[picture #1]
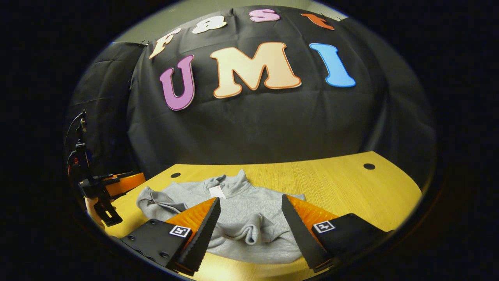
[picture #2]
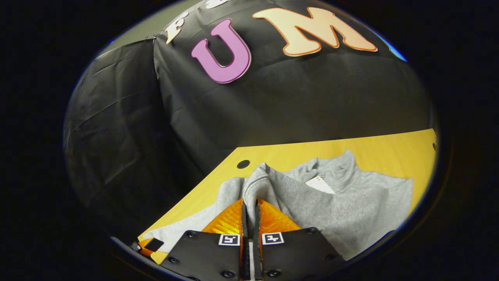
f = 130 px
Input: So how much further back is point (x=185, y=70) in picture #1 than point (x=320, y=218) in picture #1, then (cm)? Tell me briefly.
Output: About 39.3 centimeters further away.
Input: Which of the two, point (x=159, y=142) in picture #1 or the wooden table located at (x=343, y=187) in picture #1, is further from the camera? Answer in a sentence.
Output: The farther one is point (x=159, y=142) in picture #1.
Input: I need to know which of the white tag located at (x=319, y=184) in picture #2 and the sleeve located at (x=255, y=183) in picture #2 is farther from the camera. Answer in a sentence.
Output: I think the white tag.
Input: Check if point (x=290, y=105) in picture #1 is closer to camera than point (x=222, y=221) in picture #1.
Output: No.
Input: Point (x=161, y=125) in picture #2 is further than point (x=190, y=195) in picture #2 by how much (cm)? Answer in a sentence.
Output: I'd say 29.1 centimeters.
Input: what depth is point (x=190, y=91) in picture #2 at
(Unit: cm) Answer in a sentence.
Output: The camera is 56.7 centimeters from point (x=190, y=91) in picture #2.
